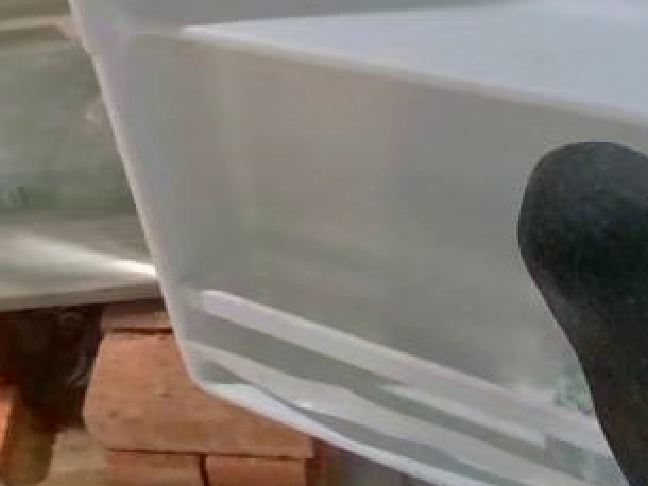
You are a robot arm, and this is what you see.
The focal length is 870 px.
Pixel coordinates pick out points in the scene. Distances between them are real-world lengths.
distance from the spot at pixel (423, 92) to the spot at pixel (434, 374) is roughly 205 mm
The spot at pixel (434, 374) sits 551 mm from the camera.
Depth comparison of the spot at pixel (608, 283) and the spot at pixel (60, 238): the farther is the spot at pixel (60, 238).
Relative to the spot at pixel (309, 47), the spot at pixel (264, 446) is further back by 388 mm.
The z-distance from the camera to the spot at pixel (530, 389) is 566 mm.
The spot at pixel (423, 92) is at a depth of 413 mm.
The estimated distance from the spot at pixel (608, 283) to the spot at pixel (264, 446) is 725 mm.
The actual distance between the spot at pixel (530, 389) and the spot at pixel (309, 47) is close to 279 mm.
